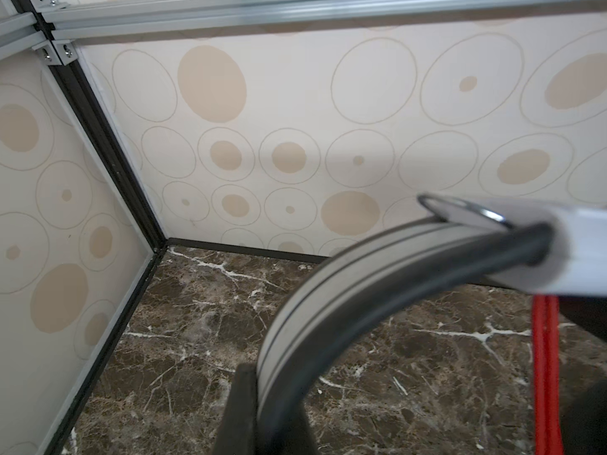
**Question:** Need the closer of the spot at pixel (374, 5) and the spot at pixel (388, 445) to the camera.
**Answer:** The spot at pixel (374, 5).

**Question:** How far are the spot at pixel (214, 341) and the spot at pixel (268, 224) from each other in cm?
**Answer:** 23.3 centimeters.

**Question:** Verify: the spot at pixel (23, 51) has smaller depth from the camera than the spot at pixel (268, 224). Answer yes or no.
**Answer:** Yes.

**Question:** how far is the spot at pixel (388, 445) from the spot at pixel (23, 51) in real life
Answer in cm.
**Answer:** 69.5 centimeters.

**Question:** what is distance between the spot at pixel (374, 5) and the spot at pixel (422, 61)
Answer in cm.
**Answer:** 9.8 centimeters.

